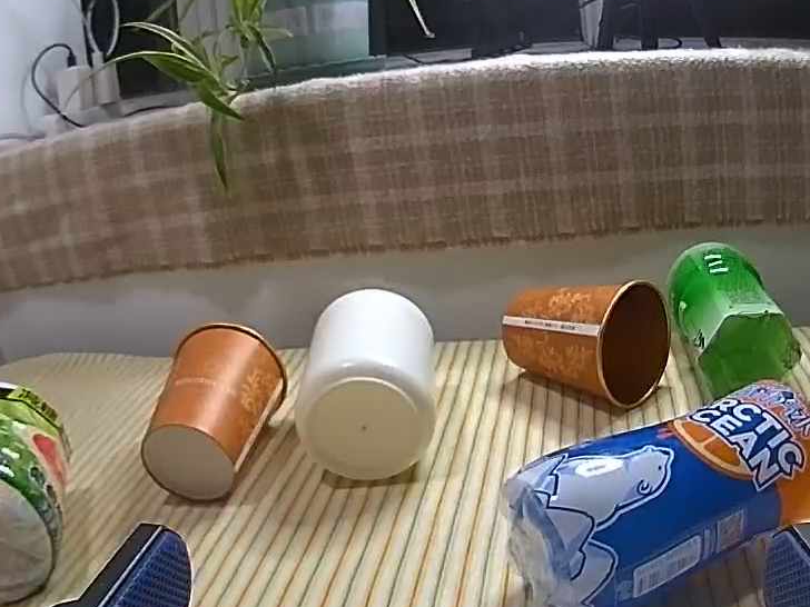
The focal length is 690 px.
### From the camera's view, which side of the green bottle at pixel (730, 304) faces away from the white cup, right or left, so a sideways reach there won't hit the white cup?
right

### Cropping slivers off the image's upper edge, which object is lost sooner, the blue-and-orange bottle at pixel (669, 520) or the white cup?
the white cup

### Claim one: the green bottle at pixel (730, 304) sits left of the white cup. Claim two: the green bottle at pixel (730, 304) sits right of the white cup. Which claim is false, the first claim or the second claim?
the first claim

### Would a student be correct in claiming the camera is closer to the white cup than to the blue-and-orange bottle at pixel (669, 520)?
no

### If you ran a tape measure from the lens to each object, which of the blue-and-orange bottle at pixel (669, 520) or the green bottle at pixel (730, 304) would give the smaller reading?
the blue-and-orange bottle

